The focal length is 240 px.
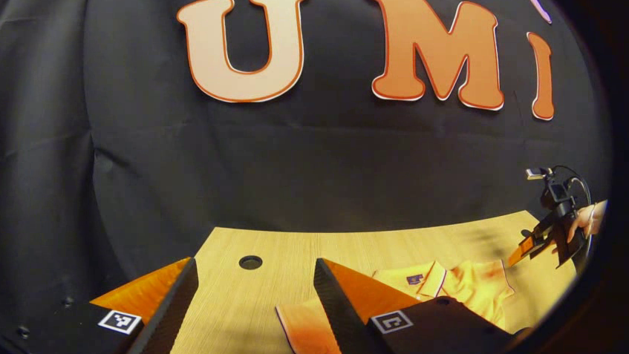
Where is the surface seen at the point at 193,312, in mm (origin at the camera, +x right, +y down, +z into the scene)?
(-205, 303, 340)

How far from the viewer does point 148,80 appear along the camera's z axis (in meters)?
0.435

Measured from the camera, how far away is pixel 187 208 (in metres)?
0.576

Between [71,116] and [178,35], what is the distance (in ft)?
1.257

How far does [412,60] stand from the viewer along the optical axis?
43.4 cm

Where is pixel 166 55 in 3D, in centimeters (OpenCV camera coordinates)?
(-34.2, -34.0, 42.2)

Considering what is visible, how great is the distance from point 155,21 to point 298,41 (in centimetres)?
38.4

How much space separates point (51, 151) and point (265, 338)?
2.192 ft

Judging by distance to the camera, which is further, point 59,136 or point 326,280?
point 59,136

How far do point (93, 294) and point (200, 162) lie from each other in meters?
0.597

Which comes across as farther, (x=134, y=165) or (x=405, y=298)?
(x=134, y=165)

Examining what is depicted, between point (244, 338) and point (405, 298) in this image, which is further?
point (244, 338)

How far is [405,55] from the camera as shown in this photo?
1.413 feet

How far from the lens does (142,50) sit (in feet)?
1.315

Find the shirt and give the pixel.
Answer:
(448,286)

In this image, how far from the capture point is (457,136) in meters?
0.515

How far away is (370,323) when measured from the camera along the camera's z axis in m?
0.078

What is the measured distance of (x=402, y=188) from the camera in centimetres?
58.1
